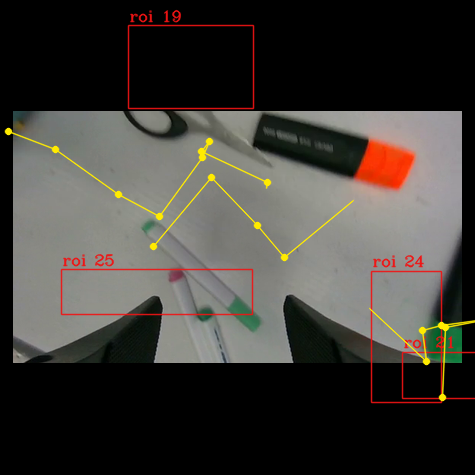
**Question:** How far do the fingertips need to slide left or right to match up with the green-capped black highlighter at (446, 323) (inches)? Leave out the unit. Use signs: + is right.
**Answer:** +6.6

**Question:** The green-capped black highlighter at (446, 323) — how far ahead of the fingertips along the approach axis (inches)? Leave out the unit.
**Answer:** 0.9

